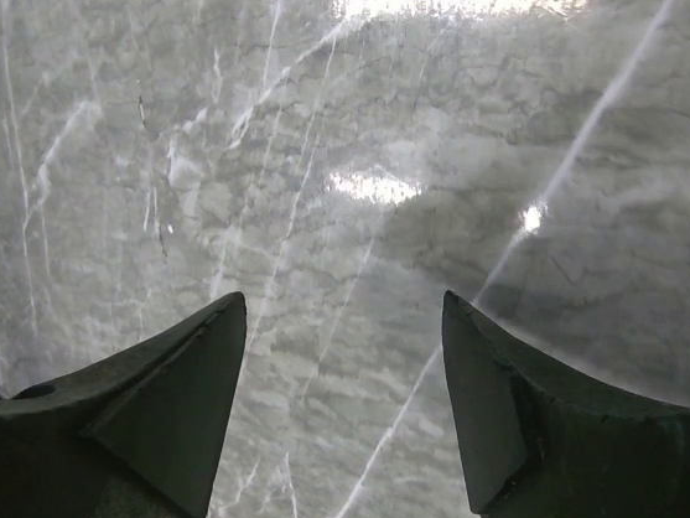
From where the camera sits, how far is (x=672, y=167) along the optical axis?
11.2cm

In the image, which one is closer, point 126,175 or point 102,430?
point 102,430

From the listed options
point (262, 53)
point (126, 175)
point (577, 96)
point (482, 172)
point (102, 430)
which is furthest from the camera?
point (126, 175)

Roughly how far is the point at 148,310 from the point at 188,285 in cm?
5.0

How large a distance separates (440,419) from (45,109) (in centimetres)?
26.3

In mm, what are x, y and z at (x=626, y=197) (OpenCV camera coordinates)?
(71, -15, 119)

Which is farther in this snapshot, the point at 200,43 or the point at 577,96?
the point at 200,43

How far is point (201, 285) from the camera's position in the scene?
240 millimetres

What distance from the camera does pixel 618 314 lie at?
130mm

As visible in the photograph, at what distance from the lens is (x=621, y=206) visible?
121 millimetres

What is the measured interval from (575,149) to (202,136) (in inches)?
5.70

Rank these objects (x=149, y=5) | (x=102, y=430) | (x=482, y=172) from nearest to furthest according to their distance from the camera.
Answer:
(x=102, y=430) < (x=482, y=172) < (x=149, y=5)

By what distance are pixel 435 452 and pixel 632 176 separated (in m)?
0.12

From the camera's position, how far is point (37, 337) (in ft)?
1.33

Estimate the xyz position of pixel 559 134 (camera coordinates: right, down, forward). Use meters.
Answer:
(0.056, -0.032, 0.124)

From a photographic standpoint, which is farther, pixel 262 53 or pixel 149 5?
pixel 149 5

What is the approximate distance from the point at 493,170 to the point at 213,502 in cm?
28.5

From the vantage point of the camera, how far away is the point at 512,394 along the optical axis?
0.08 meters

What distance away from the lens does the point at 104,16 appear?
0.21m

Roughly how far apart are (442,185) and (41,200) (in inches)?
10.91

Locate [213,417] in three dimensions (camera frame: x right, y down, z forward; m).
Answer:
(-0.032, 0.038, 0.119)

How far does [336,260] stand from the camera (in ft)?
0.60

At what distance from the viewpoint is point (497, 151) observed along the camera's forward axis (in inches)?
5.29
